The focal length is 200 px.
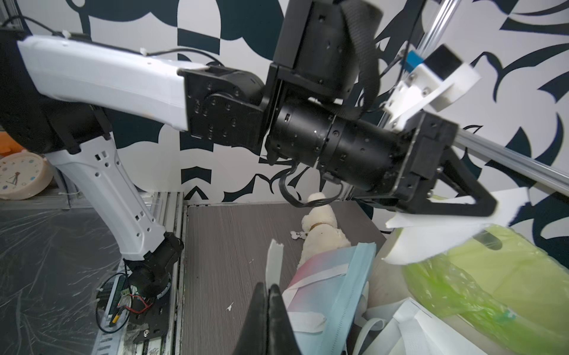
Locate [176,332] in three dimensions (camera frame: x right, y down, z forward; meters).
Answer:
(-0.194, 0.286, 0.398)

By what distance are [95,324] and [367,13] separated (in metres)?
0.60

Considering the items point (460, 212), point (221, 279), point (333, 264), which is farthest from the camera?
point (221, 279)

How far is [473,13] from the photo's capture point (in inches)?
20.84

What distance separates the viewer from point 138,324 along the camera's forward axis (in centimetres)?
39.0

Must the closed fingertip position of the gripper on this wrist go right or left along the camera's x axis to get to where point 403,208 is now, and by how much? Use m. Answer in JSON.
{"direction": "right", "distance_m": 0.103}

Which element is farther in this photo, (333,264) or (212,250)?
(212,250)

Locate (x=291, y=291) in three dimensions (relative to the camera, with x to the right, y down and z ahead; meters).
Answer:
(0.032, 0.192, 0.365)

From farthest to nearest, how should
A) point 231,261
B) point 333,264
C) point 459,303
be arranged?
1. point 231,261
2. point 333,264
3. point 459,303

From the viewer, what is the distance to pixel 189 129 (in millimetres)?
189

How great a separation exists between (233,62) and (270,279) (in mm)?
541

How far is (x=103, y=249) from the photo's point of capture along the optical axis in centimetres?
49.3

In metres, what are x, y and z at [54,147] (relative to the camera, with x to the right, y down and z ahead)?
(-0.254, -0.034, 0.231)

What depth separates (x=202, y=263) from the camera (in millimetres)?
518

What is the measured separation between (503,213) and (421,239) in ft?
0.23

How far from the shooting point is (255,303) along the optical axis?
0.255ft

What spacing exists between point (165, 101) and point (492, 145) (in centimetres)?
69.8

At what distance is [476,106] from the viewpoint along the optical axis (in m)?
0.52

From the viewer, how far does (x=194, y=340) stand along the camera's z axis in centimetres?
39.2

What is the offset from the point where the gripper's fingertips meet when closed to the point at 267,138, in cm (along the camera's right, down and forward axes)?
(-0.7, -8.6, 8.8)

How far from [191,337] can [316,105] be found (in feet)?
1.52

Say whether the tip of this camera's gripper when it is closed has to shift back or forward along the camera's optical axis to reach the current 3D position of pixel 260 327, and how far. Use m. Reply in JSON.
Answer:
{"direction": "back", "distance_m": 0.029}

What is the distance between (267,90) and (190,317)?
0.46m

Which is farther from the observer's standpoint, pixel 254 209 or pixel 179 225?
pixel 254 209

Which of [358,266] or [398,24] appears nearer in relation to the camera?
[358,266]

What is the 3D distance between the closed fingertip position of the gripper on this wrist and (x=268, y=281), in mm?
8

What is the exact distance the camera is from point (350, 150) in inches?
6.40
